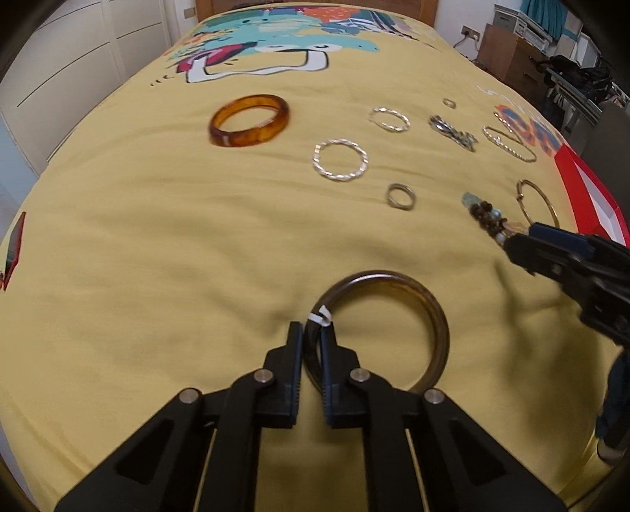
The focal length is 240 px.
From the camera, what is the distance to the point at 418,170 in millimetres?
160

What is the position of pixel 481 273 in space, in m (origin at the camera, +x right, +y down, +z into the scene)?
(0.105, 0.005, 0.123)

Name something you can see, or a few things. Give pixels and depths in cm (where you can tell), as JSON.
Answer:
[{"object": "dark bangle", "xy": [432, 313]}, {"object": "bed", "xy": [165, 244], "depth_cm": 13.5}]

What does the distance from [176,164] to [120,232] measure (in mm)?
73

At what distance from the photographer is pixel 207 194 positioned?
0.492ft

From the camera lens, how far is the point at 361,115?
0.191 metres

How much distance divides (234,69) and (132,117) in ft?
0.564

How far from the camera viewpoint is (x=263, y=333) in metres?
0.115

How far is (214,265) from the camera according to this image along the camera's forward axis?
129mm

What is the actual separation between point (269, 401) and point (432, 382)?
0.080m

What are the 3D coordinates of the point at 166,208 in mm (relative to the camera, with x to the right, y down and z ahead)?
(-103, -41, 147)

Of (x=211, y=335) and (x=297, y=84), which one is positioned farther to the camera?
(x=297, y=84)

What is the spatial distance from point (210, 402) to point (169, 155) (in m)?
0.203

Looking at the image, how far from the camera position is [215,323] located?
117 mm

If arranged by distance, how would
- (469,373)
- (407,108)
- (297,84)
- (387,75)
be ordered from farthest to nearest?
(387,75) → (297,84) → (407,108) → (469,373)

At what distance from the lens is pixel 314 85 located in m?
0.221

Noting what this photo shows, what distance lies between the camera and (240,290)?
123 millimetres

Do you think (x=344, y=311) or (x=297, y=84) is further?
(x=297, y=84)
